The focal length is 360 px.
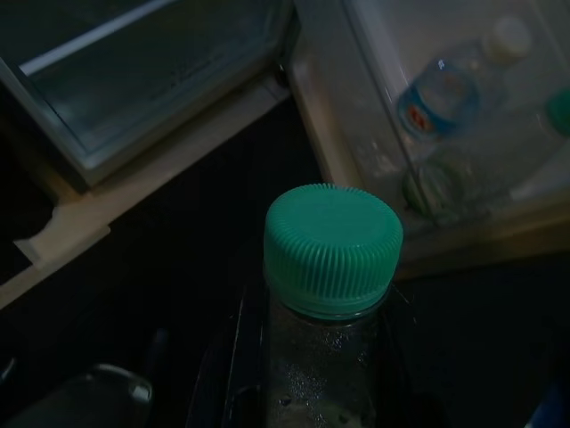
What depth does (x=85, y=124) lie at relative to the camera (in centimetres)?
55.9

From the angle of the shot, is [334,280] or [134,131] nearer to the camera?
[334,280]

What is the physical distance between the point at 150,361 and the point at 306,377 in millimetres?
625

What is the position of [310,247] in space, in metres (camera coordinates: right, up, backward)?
(0.005, -0.007, -0.066)

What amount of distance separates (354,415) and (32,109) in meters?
0.520

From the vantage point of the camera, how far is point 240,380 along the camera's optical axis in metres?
0.068

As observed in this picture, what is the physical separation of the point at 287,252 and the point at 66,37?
1.548 feet

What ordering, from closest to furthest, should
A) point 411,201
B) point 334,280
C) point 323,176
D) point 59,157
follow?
point 334,280 < point 411,201 < point 59,157 < point 323,176

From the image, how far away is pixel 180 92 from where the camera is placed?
658 millimetres

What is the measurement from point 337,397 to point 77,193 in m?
0.701

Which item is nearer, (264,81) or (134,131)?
(134,131)

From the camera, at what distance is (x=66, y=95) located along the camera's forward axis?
0.473m

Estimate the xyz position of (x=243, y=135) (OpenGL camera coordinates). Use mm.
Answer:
(-88, 157, -773)

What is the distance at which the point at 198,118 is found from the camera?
756 millimetres

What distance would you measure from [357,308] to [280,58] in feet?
2.668

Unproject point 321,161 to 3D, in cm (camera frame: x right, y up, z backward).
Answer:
(7.6, 9.7, -73.7)

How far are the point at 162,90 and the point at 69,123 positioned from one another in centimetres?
16.1

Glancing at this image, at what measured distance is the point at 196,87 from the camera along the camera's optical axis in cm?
68.0

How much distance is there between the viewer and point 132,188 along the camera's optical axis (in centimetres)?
69.1

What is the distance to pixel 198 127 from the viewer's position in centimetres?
75.7

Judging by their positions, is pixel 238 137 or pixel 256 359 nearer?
pixel 256 359

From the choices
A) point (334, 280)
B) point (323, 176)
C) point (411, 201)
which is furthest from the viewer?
point (323, 176)

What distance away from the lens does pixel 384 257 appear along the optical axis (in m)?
0.068
